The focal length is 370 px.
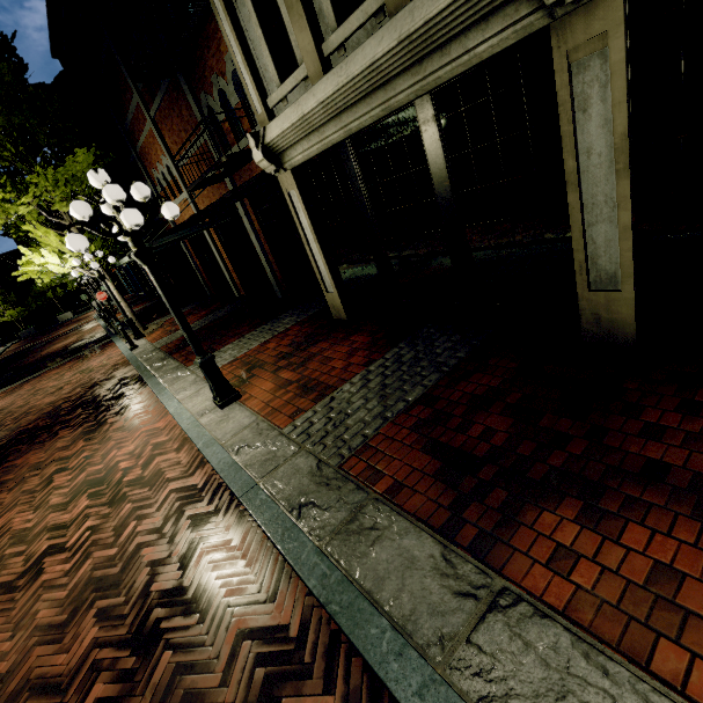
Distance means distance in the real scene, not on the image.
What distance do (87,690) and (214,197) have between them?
12565 millimetres

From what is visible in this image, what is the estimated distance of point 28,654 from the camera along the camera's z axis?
10.6 ft

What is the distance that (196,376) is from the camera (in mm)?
7901

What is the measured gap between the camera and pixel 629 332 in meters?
3.82

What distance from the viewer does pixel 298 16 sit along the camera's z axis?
15.8 ft

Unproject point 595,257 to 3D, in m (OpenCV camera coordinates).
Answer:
(2.46, -0.94, 3.76)

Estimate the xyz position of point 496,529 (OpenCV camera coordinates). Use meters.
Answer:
(1.03, 1.28, 2.64)

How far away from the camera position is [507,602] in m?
2.19

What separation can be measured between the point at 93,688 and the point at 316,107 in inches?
255

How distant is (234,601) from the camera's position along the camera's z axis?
9.80 ft

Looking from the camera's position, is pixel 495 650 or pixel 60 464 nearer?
pixel 495 650

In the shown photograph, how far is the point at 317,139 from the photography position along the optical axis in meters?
5.62

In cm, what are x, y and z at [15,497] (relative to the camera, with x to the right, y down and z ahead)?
(-559, 244, 610)

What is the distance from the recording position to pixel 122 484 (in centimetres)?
526

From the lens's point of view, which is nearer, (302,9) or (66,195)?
(302,9)

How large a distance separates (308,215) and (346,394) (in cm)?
374

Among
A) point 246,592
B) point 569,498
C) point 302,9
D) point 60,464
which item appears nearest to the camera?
point 569,498

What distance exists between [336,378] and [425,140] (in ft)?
11.0

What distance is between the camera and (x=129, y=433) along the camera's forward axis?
6816 millimetres

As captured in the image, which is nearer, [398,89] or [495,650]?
[495,650]

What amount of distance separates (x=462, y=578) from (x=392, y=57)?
4870mm

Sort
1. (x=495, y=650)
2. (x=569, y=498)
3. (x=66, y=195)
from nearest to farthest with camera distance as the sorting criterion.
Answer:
1. (x=495, y=650)
2. (x=569, y=498)
3. (x=66, y=195)

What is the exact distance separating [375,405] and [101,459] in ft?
16.4
